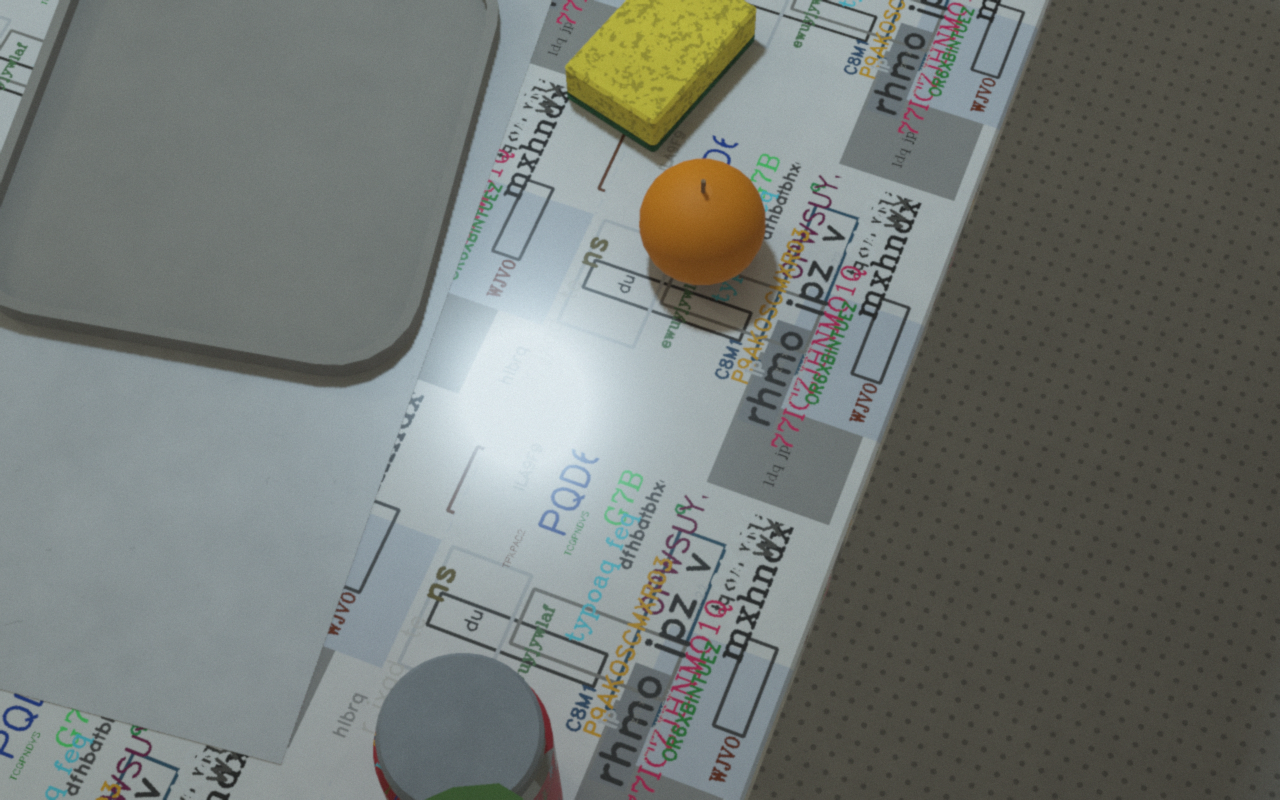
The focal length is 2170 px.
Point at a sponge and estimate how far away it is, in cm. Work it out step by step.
Position in the image: (658, 63)
Opposite edges: (615, 12), (706, 93)
Apparent size = √((706 - 615)² + (93 - 12)²) = 122 px
Physical size ≈ 6.8 cm
Depth = focal length · physical size / apparent size = 2170 · 6.8 / 122 = 121.0 cm
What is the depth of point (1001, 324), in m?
2.000
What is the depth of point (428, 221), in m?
1.181
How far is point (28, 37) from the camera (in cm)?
124.2
